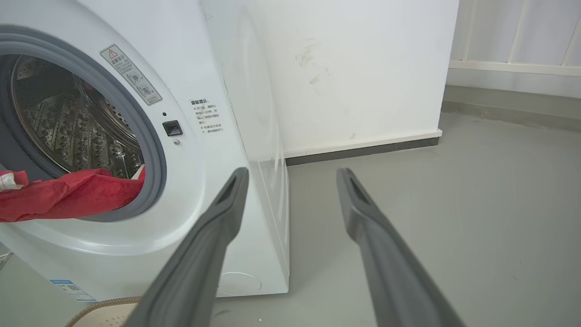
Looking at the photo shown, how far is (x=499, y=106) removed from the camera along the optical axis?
3.596 feet

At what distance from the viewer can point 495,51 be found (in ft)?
3.789

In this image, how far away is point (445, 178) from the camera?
83.0cm

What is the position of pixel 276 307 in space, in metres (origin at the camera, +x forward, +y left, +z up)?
(0.561, 0.031, -0.370)

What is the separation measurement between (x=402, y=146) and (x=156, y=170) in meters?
0.970

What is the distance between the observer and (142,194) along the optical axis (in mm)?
403

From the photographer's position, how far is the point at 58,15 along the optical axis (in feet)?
0.821

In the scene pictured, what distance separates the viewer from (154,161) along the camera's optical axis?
362 mm

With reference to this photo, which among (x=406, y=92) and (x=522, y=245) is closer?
(x=522, y=245)

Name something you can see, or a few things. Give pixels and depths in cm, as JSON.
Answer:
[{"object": "dark skirting", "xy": [364, 150], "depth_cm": 101.9}]

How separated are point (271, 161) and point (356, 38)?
56.2 centimetres

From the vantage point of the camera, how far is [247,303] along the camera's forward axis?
580 millimetres

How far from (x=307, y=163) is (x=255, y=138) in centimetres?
68.5

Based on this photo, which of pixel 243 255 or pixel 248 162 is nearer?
pixel 248 162

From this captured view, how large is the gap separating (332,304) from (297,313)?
88mm

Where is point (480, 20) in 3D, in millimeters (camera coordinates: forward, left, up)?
(1117, -999, 733)

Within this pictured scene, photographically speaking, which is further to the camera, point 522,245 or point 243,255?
point 522,245

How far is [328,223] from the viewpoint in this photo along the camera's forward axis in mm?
755
